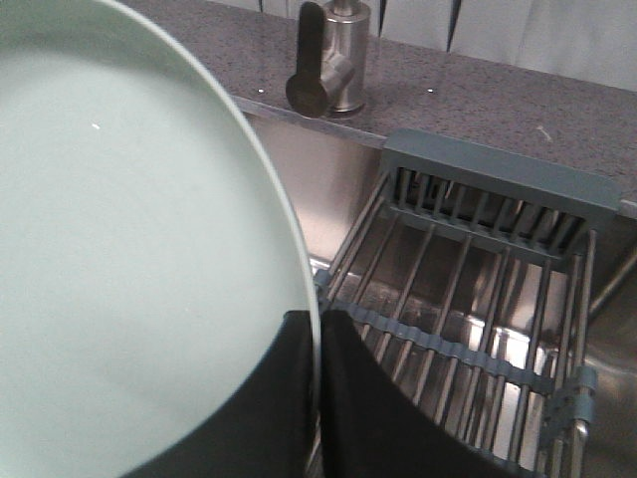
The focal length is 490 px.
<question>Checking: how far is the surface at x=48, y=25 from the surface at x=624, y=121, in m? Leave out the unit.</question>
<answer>0.468</answer>
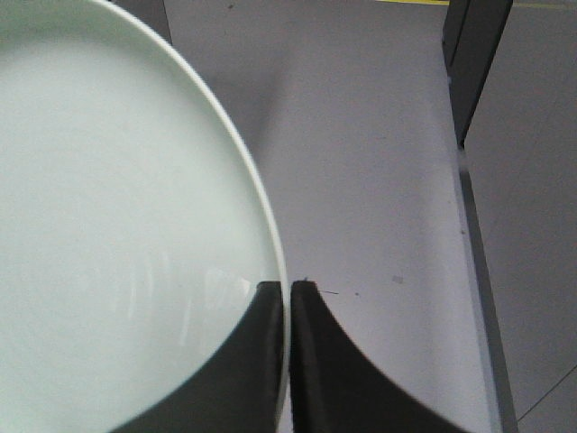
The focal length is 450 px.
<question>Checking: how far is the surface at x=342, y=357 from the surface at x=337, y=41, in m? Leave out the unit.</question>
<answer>2.276</answer>
